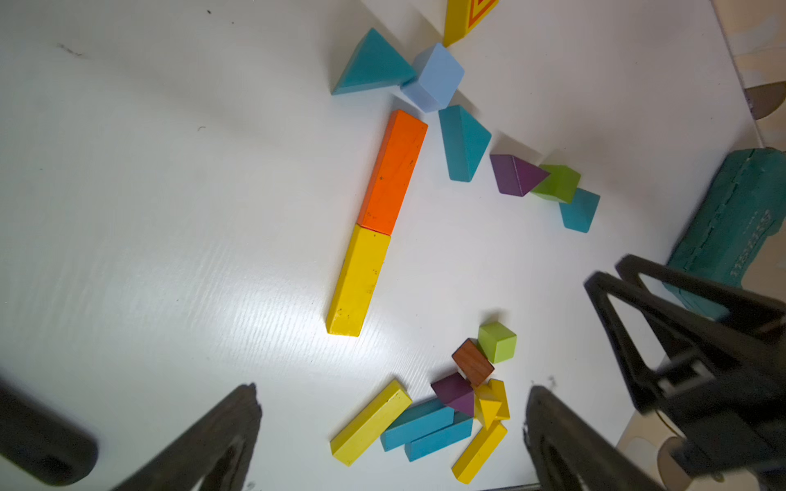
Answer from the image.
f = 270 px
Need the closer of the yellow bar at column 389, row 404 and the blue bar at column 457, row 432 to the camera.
yellow bar

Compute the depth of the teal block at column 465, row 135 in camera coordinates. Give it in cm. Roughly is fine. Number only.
22

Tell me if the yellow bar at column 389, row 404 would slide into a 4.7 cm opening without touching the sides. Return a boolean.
true

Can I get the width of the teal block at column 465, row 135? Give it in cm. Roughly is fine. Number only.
4

